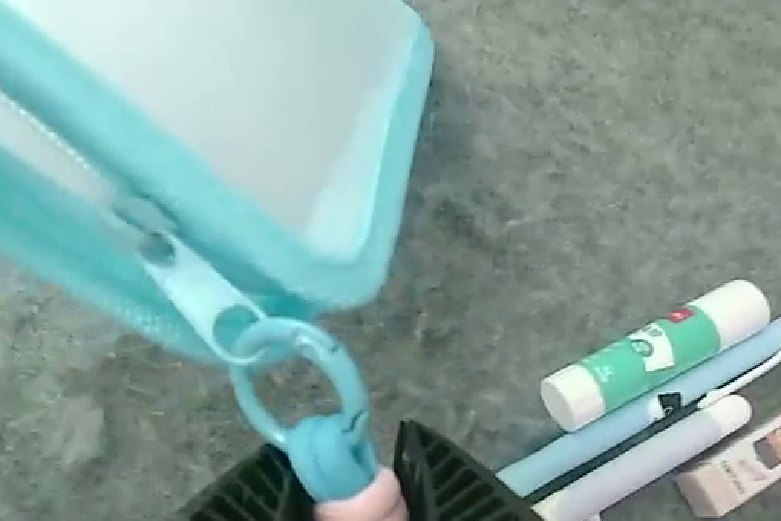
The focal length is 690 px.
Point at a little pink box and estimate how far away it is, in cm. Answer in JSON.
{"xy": [764, 451], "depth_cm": 22.8}
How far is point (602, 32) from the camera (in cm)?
29.0
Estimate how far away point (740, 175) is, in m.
0.27
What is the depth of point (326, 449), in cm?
11.4
